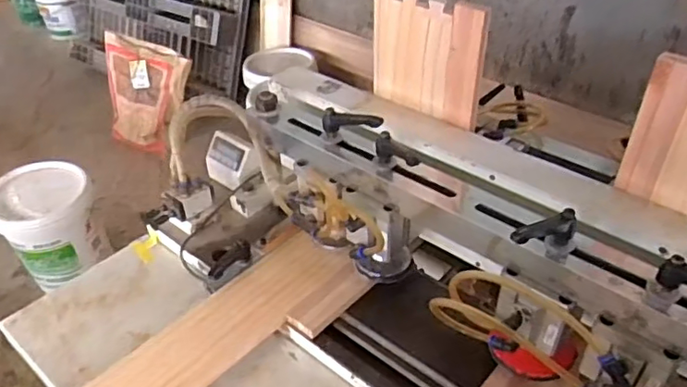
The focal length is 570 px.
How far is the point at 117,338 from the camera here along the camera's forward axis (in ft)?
2.53

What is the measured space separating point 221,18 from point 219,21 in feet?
0.18

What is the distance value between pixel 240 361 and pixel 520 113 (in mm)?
583

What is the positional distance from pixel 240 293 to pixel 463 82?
1.311ft

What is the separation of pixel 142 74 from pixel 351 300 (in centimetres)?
195.6

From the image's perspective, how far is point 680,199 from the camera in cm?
60.4

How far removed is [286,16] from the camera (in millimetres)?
2536

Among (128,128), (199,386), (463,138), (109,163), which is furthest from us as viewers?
(128,128)

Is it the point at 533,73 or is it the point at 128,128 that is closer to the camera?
the point at 533,73

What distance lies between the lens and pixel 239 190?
0.92m

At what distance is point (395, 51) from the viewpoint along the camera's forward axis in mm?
761

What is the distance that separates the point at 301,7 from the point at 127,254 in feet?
5.97

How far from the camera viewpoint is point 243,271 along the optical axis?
803mm

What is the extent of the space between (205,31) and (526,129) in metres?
1.97

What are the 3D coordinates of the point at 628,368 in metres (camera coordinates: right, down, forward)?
(0.281, 0.173, 0.556)

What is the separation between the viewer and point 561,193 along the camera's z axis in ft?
2.15

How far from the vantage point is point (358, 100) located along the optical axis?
0.81 metres

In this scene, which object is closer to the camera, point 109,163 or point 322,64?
point 109,163

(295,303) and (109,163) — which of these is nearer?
(295,303)

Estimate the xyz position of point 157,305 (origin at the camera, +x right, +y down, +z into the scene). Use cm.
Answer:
(-27.0, 16.2, 82.4)

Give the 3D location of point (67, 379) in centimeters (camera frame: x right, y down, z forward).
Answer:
(-35.6, 24.0, 73.0)

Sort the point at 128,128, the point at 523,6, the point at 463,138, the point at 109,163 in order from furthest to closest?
the point at 128,128 → the point at 109,163 → the point at 523,6 → the point at 463,138

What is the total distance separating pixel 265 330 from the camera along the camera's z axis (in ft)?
2.41
